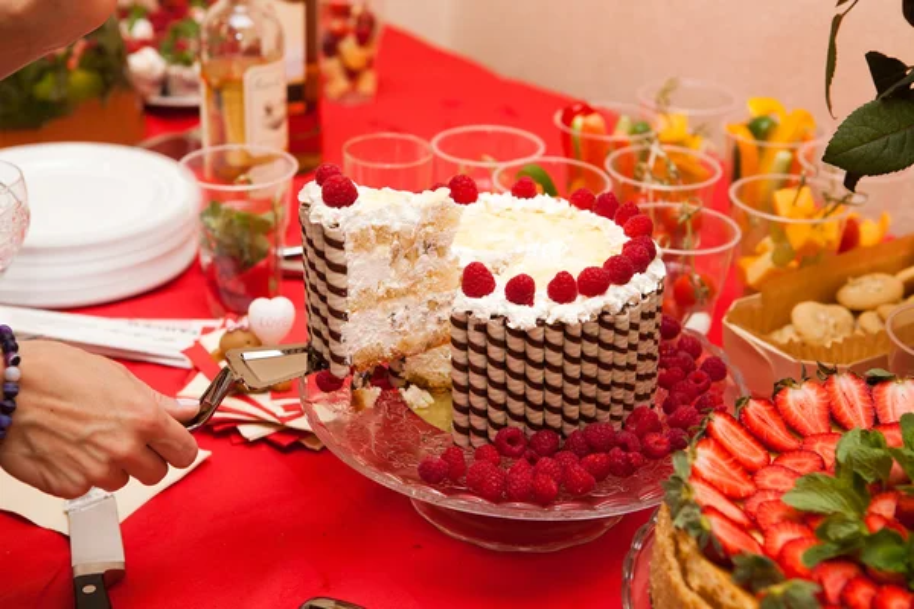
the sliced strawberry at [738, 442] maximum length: 0.04 meters
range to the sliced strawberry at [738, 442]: 0.88 meters
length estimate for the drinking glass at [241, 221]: 0.13 meters
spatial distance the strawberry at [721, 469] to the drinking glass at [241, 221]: 0.47 meters
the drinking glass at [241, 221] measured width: 0.07 meters
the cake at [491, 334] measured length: 0.23 meters
